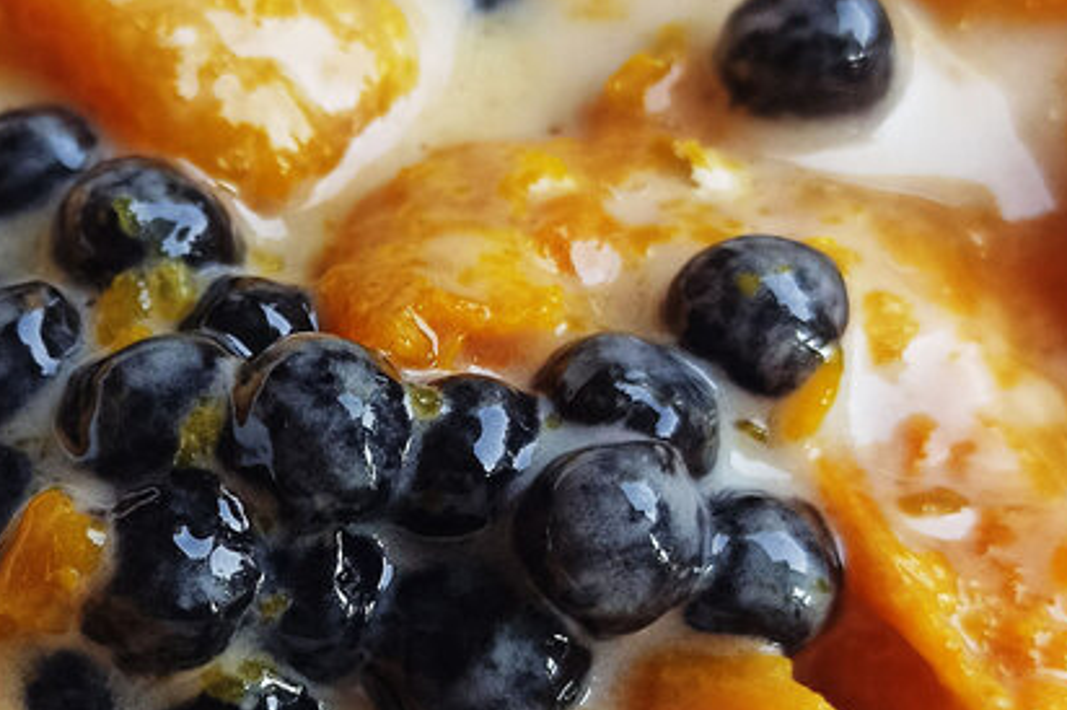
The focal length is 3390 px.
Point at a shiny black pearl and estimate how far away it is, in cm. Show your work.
Position in the image: (174, 573)
Opposite edges: (138, 672), (208, 472)
Size in pixels = sqrt((208 - 138)^2 + (672 - 472)^2) = 212 px
Actual size ≈ 1.2 cm
Distance from the camera = focal length * actual size / size in pixels = 3390 * 1.2 / 212 = 19.2 cm
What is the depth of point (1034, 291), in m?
0.221
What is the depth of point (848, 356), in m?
0.212
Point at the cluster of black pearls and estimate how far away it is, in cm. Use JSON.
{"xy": [278, 519], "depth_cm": 19.6}
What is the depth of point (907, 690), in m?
0.204
